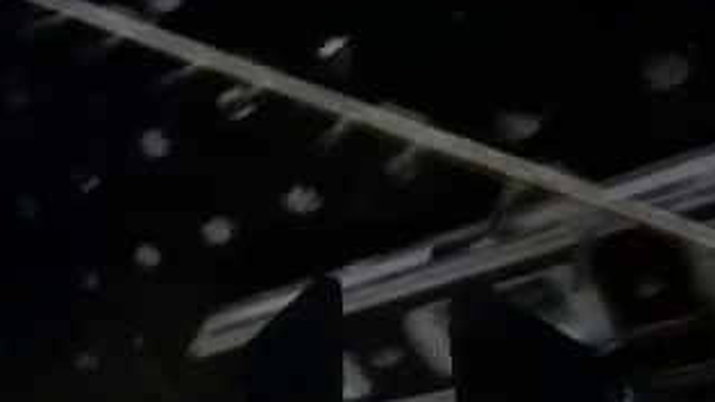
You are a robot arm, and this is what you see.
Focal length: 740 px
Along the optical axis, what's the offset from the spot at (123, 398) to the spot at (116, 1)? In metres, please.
Estimated -0.103 m.

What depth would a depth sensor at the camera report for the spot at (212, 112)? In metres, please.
About 0.196 m from the camera.

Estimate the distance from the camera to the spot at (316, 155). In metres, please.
0.193 m, roughly.

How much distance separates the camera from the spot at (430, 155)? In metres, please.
Looks like 0.182 m.

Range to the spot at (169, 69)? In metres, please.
Maybe 0.192 m.

